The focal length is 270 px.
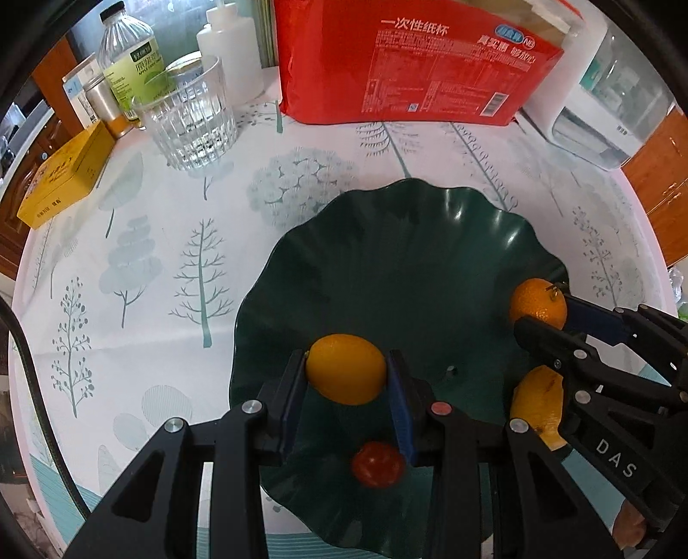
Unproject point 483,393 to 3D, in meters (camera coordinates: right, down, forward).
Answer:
(0.089, 0.064, 0.141)

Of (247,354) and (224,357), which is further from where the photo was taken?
(224,357)

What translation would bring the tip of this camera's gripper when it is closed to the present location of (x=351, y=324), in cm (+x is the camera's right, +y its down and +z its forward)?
(0.5, -1.6, 2.1)

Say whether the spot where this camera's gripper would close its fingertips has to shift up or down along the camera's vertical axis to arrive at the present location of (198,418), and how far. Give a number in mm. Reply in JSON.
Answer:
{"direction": "down", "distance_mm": 45}

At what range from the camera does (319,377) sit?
106mm

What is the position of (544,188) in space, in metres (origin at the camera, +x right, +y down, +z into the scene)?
(0.221, -0.113, 0.212)

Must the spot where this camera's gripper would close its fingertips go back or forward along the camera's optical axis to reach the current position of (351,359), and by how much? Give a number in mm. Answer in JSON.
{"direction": "back", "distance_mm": 25}

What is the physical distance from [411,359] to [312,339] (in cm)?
5.8

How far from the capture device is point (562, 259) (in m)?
0.185

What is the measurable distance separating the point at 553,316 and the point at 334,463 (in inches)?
5.82

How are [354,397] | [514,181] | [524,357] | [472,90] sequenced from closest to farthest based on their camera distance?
[354,397] < [524,357] < [472,90] < [514,181]

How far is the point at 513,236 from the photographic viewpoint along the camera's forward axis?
0.527 ft

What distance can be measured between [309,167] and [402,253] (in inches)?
4.12

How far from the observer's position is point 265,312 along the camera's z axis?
0.445 feet

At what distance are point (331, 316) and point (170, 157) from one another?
0.205 meters

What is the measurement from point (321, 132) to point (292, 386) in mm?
217

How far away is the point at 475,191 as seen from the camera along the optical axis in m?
0.162

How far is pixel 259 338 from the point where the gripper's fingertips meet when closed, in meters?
0.044

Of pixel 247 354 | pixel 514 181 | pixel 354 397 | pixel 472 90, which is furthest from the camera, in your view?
pixel 514 181

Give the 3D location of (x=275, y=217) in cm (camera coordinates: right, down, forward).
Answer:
(-4.8, -5.3, 18.0)

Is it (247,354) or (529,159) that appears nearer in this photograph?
(247,354)

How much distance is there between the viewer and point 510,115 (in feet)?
0.712

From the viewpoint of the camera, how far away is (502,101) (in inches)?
7.57

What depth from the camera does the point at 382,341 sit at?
150 mm

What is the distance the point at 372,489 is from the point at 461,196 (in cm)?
19.6

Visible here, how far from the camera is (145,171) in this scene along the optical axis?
195 mm

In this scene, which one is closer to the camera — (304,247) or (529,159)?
(304,247)
